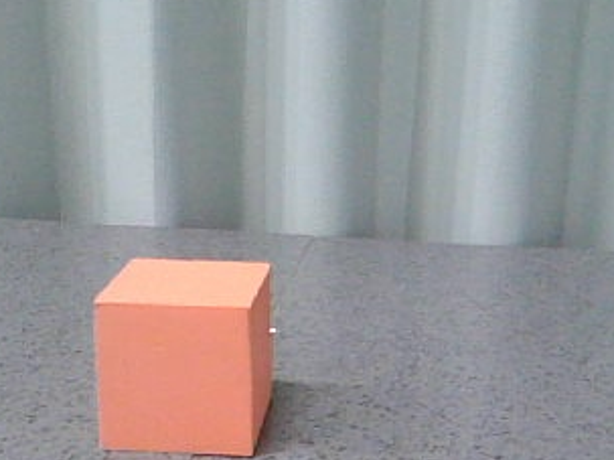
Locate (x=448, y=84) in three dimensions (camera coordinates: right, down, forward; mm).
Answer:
(98, -100, 694)

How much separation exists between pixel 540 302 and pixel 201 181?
27.7cm

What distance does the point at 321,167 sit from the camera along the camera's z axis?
2.329ft

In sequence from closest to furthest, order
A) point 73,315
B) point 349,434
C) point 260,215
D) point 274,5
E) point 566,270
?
point 349,434 → point 73,315 → point 566,270 → point 274,5 → point 260,215

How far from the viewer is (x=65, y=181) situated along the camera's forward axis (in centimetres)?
76.3

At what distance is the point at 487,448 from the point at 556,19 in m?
0.375

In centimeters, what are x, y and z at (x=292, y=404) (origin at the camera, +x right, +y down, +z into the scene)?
(-0.6, 7.7, 43.6)

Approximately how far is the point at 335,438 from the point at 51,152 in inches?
17.14

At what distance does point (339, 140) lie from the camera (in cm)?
70.5

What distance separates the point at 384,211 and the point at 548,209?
4.62 inches

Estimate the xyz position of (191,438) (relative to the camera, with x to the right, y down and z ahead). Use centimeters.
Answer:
(-4.5, 8.1, 38.6)

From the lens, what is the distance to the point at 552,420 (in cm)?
42.0

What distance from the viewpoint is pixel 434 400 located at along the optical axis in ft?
1.437

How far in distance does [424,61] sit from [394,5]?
44mm

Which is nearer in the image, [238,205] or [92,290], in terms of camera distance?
[92,290]

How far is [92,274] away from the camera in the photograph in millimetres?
617

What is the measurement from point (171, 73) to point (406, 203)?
7.51 inches

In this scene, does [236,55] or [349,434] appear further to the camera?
[236,55]

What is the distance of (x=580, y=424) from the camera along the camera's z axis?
416mm

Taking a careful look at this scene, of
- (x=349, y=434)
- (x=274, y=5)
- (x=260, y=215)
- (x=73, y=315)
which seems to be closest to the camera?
(x=349, y=434)

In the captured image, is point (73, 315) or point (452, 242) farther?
point (452, 242)

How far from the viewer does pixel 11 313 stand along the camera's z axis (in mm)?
545

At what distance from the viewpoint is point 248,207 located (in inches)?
29.47
